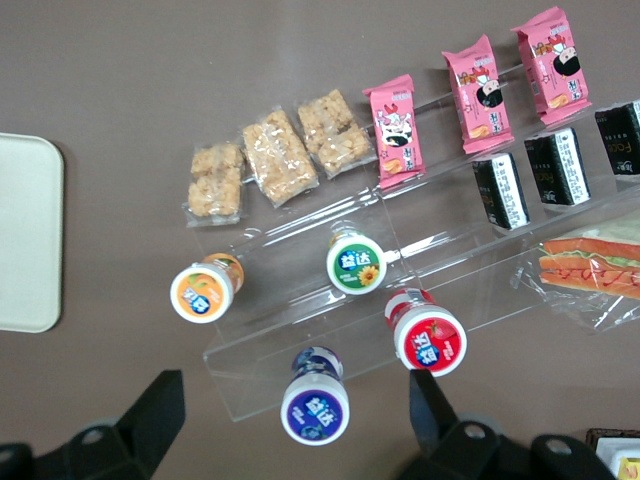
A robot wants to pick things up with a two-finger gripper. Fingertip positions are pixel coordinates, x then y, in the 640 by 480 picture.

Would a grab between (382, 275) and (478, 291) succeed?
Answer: No

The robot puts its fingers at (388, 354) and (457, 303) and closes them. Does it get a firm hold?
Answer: Yes

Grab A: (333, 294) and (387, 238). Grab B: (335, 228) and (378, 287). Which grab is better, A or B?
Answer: A

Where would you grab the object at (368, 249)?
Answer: [[320, 276], [388, 245]]

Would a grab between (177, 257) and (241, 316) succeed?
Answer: Yes

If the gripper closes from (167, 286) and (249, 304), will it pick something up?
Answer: Yes

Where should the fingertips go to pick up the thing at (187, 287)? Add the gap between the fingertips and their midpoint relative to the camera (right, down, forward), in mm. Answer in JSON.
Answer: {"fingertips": [[185, 258], [234, 315]], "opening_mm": 76, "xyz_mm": [-115, 47, 386]}

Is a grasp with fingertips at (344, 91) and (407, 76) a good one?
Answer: No

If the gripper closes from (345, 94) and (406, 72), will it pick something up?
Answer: No

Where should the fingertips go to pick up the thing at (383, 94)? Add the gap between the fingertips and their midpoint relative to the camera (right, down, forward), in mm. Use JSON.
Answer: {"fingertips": [[364, 143], [419, 132]], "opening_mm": 68, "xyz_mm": [83, -126, 472]}

